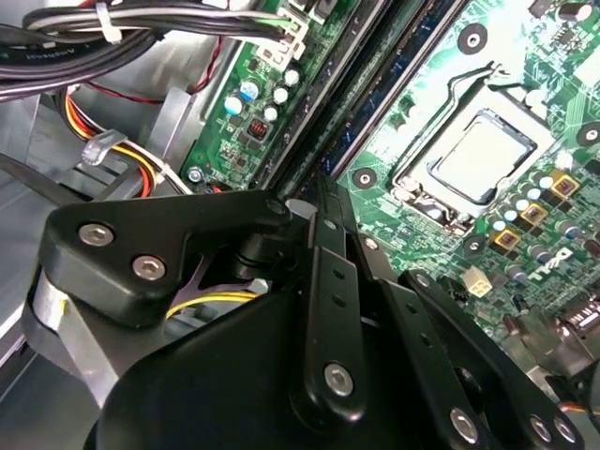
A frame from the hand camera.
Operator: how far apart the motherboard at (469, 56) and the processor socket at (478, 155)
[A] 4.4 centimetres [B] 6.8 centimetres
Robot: A
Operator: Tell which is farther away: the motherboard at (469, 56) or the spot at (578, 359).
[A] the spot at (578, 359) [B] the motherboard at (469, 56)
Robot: A
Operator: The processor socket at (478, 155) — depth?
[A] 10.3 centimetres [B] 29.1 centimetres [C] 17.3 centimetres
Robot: C
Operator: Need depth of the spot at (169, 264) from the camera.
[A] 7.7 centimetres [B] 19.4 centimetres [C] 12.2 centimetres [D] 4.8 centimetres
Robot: A
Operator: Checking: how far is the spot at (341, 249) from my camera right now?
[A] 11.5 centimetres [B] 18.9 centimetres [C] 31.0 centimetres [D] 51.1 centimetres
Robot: A
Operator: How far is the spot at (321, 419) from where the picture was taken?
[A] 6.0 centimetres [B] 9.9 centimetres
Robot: A
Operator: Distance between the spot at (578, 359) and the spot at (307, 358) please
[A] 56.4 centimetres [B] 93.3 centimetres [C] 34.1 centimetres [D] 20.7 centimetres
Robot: D
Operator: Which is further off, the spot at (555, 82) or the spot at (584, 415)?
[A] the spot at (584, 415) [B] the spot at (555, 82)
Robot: A
